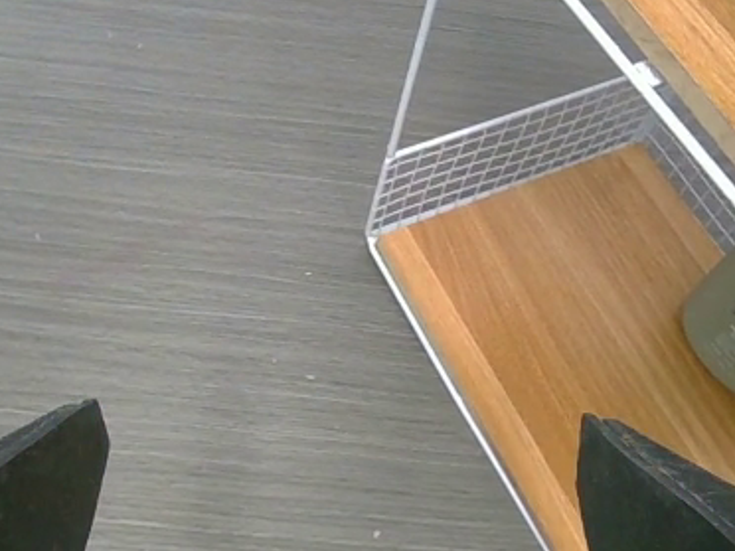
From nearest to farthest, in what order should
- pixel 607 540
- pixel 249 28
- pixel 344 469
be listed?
pixel 607 540 → pixel 344 469 → pixel 249 28

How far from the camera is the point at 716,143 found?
0.250 meters

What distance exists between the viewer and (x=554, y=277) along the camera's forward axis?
496 millimetres

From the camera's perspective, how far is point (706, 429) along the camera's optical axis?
459 mm

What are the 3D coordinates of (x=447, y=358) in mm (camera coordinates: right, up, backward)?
(43, -46, -465)

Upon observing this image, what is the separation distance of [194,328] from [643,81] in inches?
11.20

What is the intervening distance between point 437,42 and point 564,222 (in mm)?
166

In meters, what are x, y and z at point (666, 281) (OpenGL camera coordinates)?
(0.175, -0.004, -0.504)

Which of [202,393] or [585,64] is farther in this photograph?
[585,64]

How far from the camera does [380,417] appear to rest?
454 millimetres

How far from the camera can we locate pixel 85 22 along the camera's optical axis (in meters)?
0.567

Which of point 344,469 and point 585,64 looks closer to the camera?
point 344,469

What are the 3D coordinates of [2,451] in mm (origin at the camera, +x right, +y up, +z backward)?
(-51, -24, -116)

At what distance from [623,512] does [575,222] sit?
0.409 metres

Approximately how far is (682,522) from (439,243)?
400 millimetres

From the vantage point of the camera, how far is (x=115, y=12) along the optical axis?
57.6 centimetres

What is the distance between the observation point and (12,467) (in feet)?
0.366

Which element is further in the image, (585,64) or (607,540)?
(585,64)

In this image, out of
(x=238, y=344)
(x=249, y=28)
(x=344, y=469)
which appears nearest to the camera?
(x=344, y=469)

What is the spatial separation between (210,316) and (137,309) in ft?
0.133

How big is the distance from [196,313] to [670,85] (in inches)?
11.47

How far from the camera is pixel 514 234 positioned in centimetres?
50.8

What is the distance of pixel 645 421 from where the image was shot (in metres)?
0.457
